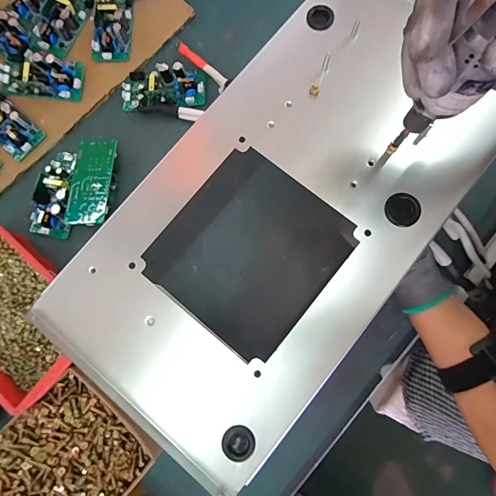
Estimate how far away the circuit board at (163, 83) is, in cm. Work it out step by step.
Endpoints: (121, 88), (205, 82)
Actual size ≈ 11.7 cm
Apparent size = √((205 - 121)² + (88 - 82)²) = 84 px
Focal length ≈ 360 px
Distance = focal length · actual size / apparent size = 360 · 11.7 / 84 = 50.1 cm
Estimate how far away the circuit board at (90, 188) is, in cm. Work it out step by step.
Endpoints: (98, 140), (83, 225)
Actual size ≈ 11.3 cm
Apparent size = √((98 - 83)² + (225 - 140)²) = 86 px
Distance = focal length · actual size / apparent size = 360 · 11.3 / 86 = 47.3 cm
